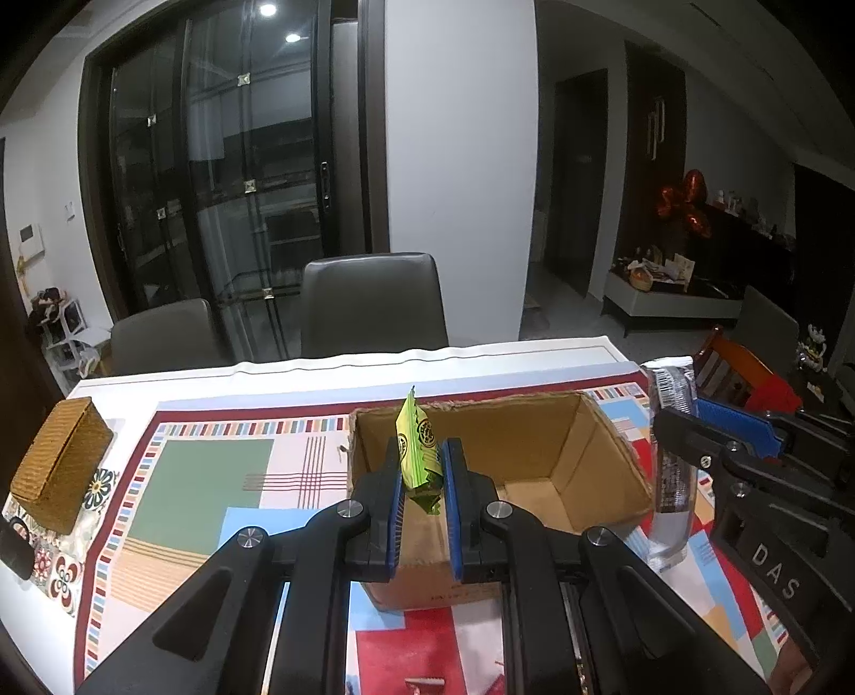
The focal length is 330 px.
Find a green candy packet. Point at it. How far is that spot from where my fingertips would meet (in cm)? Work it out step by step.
Where the fingertips would meet: pixel (423, 449), depth: about 13.1 cm
Green candy packet: pixel (416, 449), depth: about 10.1 cm
Ahead = object depth - fingertip depth = 10.1 - 13.1 = -3.0 cm
Right of the fingertips: about -0.2 cm
Down from the fingertips: about -0.8 cm
Straight-line distance = sqrt(ahead^2 + right^2 + down^2) = sqrt((-3.0)^2 + (-0.2)^2 + (-0.8)^2) = 3.1 cm
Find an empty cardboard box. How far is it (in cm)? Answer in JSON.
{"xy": [540, 444], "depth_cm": 33.7}
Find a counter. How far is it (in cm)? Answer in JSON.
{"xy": [203, 481], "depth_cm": 37.2}
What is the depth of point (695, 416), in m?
0.107
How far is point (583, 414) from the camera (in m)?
0.303
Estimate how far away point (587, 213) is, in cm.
240.8
